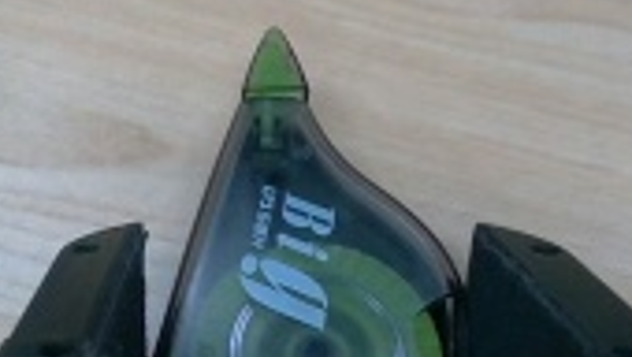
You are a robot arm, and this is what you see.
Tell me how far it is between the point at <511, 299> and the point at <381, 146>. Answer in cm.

5.3 cm

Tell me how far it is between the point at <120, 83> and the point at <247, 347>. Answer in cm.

7.2 cm

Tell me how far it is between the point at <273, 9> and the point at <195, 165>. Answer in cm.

3.7 cm

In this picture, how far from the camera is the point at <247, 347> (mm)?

84 mm

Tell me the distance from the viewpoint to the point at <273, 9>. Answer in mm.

153 mm

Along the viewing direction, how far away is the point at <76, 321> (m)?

0.073 m

